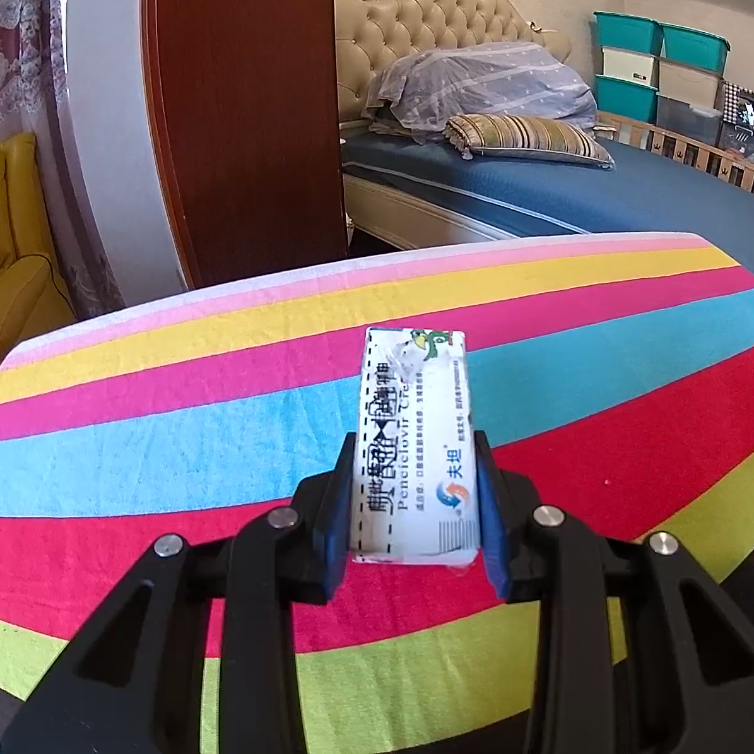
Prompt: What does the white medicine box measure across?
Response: 1.3 inches

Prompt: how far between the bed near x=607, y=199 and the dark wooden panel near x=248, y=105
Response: 33.7 inches

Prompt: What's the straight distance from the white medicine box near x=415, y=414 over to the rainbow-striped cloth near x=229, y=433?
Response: 4.5 inches

